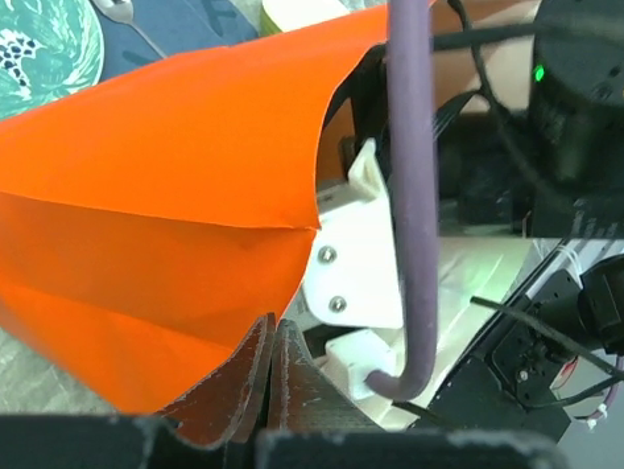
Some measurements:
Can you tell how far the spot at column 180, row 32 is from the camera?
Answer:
0.501 m
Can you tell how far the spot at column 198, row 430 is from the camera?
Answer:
0.069 m
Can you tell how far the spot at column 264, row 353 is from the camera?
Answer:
0.111 m
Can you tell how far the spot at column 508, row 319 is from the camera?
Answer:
0.550 m
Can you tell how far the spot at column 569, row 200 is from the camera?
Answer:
0.200 m
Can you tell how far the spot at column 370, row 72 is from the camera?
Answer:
0.240 m
